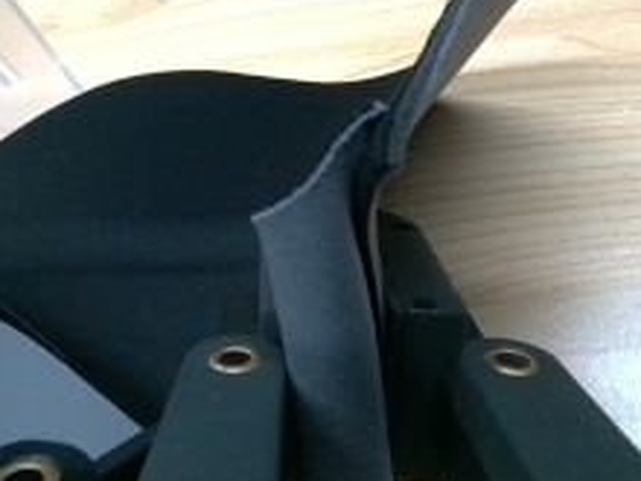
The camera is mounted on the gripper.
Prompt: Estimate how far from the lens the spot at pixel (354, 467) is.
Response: ~7.2 cm

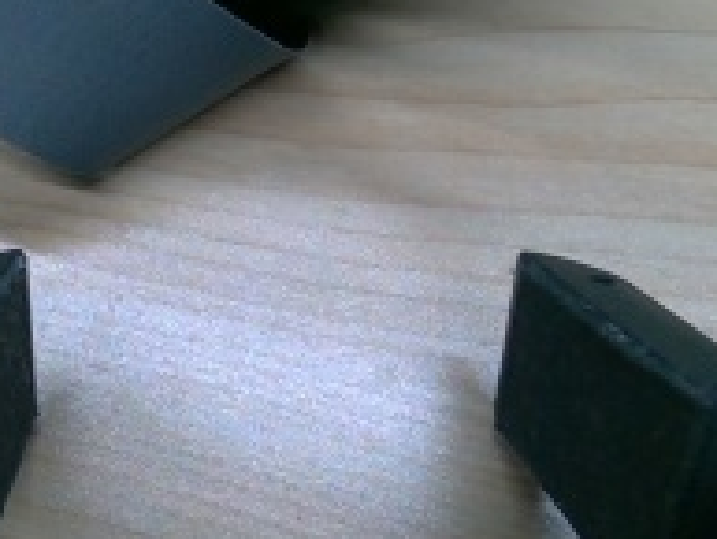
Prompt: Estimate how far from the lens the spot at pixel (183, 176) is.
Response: ~12.1 cm

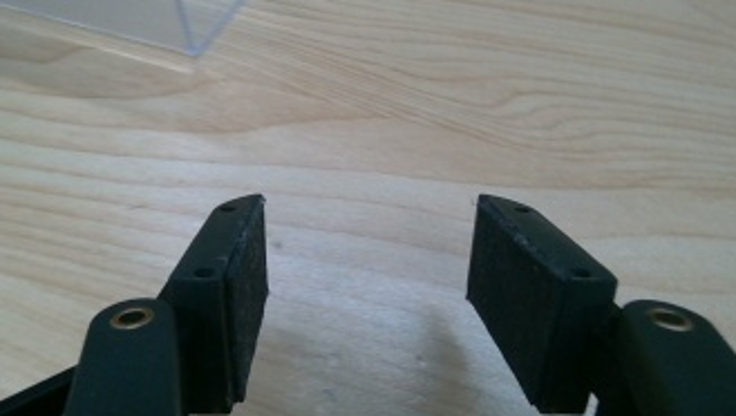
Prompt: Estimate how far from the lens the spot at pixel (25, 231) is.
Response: ~12.3 cm

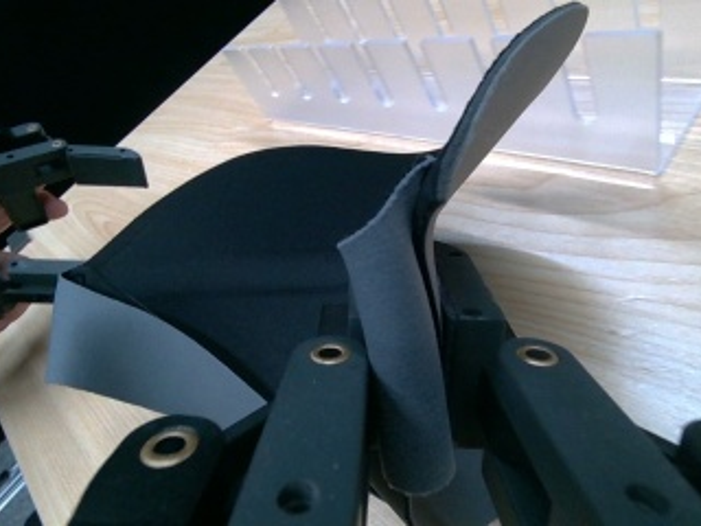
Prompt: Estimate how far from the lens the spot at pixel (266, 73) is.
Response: ~32.9 cm

